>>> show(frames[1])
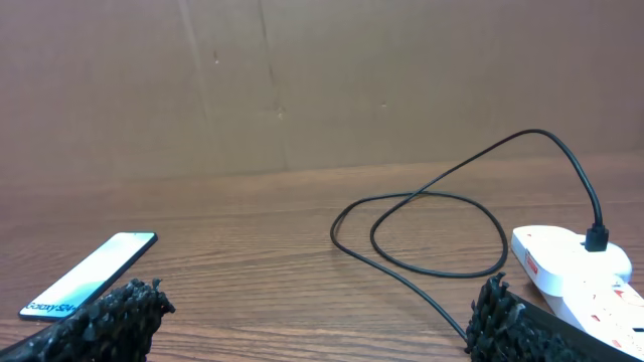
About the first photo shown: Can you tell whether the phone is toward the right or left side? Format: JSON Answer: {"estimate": "left"}
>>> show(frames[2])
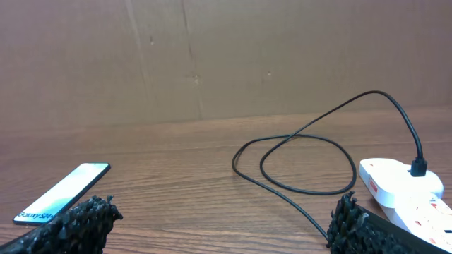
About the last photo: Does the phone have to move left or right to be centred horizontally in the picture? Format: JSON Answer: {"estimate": "right"}
